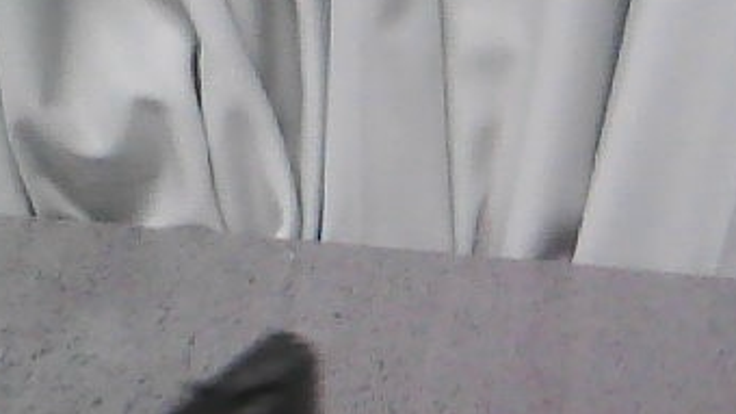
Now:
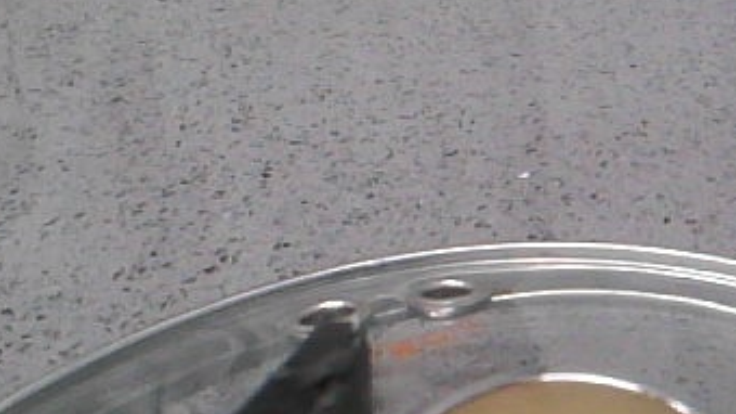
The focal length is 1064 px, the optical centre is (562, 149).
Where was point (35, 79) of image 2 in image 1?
hidden
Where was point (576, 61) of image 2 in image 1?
[601, 411]
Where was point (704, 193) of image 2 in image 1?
out of view
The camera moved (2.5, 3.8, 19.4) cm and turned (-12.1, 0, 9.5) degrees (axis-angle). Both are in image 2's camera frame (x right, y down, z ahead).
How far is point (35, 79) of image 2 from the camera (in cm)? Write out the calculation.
Match in image 1: hidden, so can't triangulate
Depth ≈ 32.2 cm
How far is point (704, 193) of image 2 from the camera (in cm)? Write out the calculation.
Match in image 1: out of view, so can't triangulate
Depth ≈ 27.0 cm
